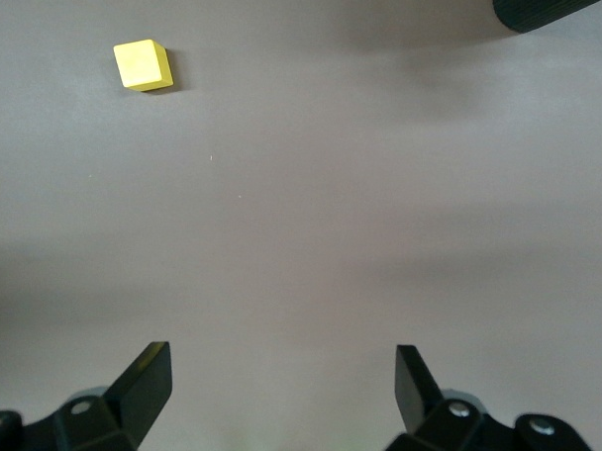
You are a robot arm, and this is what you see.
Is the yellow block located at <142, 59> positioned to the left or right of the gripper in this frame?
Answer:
That's left.
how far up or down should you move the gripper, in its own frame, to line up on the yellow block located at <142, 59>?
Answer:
Shift 21.2 cm up.
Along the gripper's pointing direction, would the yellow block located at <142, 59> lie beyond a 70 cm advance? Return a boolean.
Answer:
False
